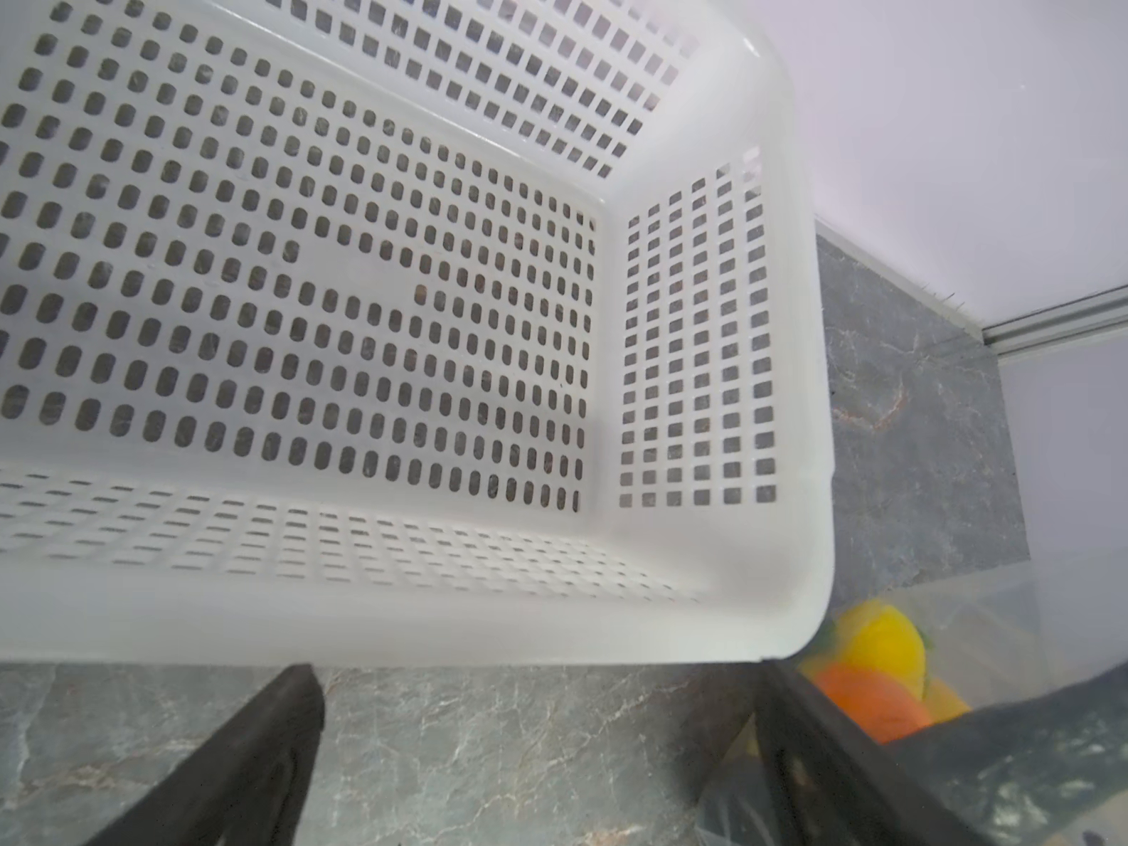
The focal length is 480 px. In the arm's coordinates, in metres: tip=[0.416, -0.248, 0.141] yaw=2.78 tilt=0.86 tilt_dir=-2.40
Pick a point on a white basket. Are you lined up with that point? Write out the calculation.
White basket: at (331, 357)
Going straight down, the gripper lands at: (383, 630)
Error right in the image ≈ -0.032 m
Error up in the image ≈ 0.103 m
Image right, in the arm's axes = (cos(yaw), sin(yaw)) = (cos(2.78), sin(2.78)) = (-0.935, 0.354)
Image up, in the arm's axes = (-sin(yaw), cos(yaw)) = (-0.354, -0.935)
Move = error right × image right + error up × image up = -0.032 × (-0.935, 0.354) + 0.103 × (-0.354, -0.935) = (-0.007, -0.108) m
New position = tip + move = (0.416, -0.248) + (-0.007, -0.108) = (0.409, -0.356) m
Distance to move = √((-0.007)² + (-0.108)²) = 0.108 m
Lined up (within 0.02 m)? 0.108 ≥ 0.02, so no
